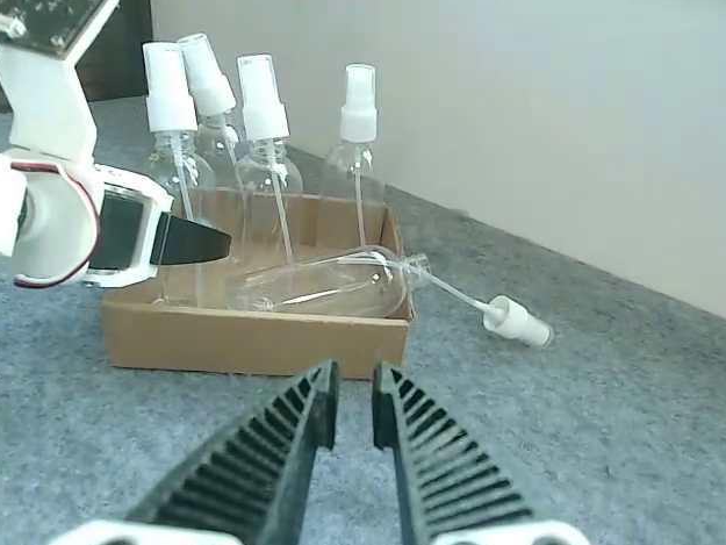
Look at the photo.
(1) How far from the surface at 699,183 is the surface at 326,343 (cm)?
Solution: 29.5
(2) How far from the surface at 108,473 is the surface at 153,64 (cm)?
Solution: 17.9
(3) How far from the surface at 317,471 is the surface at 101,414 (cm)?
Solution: 10.5
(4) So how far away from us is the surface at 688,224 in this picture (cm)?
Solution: 38.3
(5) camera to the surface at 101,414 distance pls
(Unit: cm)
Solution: 24.8
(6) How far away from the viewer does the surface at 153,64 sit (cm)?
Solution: 24.0
